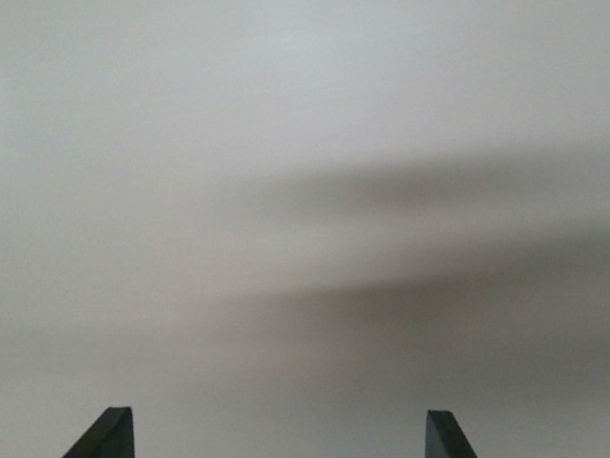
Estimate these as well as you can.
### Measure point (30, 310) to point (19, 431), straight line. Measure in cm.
10.7 cm

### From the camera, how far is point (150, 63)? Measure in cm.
31.1 cm

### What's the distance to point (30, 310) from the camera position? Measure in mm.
363 mm

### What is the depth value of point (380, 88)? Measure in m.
0.298 m

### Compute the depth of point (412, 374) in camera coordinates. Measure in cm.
33.9 cm

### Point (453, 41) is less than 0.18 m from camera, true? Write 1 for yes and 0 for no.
0

